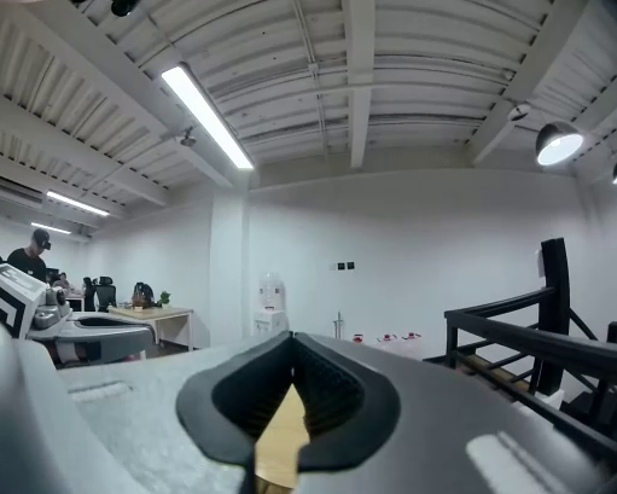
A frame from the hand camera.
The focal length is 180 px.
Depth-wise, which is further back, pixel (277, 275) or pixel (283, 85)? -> It's pixel (277, 275).
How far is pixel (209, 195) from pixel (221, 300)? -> Around 1.63 m, point to point.
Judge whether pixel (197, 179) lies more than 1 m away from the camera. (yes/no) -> Yes
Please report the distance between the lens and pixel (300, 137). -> Its depth is about 2.03 m.
